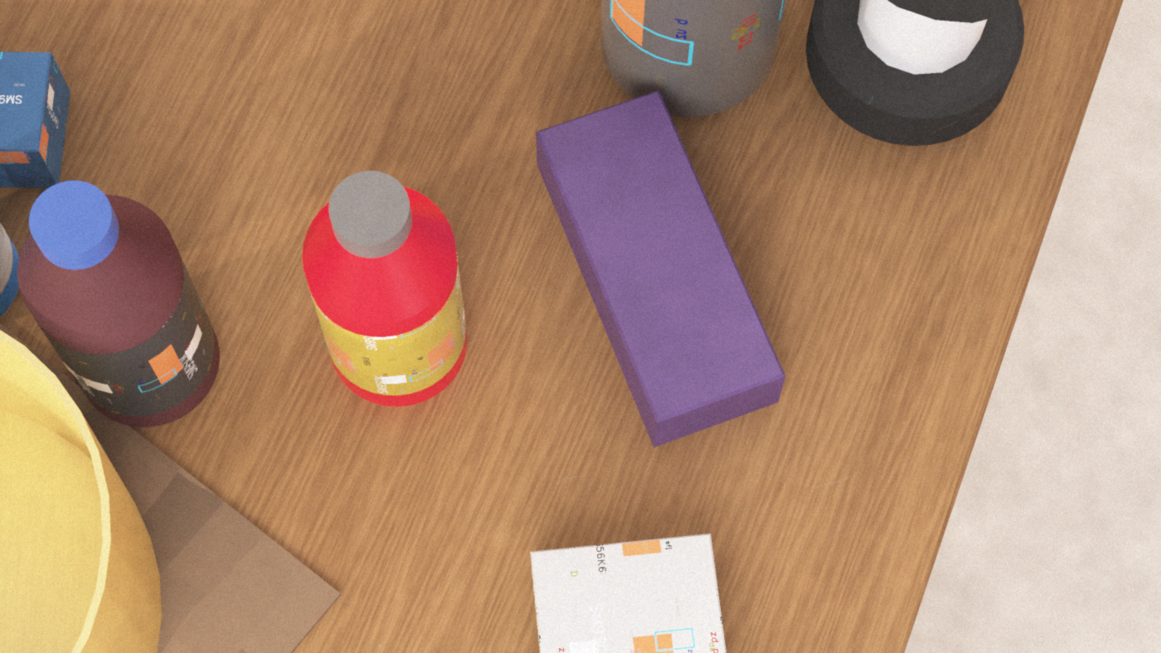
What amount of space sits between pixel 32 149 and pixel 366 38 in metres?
0.162

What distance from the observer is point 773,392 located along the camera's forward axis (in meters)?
0.866

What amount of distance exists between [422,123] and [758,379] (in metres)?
0.202

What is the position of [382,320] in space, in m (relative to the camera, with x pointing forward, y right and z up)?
(0.790, -0.076, 0.002)

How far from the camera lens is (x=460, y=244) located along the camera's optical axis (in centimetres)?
90.9

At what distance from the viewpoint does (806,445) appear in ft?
2.876

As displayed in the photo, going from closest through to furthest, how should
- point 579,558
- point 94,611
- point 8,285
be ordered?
point 94,611
point 579,558
point 8,285

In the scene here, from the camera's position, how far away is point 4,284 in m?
0.880

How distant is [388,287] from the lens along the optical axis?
0.781 metres

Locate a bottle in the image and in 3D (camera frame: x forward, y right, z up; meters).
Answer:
[117,304], at (0.771, -0.174, 0.008)

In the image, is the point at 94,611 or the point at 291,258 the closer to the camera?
the point at 94,611

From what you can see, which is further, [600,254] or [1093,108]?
[1093,108]

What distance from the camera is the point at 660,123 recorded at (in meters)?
0.892

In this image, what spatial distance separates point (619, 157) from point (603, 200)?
22mm

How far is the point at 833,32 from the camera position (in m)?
0.909

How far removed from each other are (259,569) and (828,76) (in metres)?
0.328

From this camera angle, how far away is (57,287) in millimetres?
765

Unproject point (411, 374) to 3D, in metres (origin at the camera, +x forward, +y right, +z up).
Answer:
(0.848, -0.070, -0.020)
